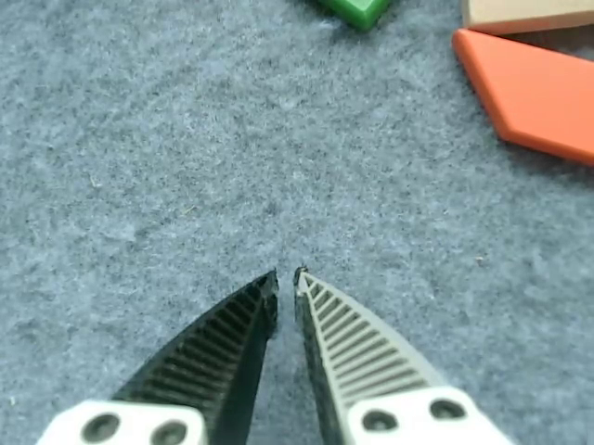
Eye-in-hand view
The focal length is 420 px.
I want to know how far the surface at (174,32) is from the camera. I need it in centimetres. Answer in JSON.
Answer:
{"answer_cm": 14.3}
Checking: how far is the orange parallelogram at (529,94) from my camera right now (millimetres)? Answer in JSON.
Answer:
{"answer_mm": 114}
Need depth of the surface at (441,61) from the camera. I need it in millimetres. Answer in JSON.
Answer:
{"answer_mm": 127}
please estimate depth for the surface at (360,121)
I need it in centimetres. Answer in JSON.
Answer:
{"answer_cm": 13.0}
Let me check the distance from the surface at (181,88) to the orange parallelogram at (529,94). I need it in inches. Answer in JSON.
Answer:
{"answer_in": 4.2}
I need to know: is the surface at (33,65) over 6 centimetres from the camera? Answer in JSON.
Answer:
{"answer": true}
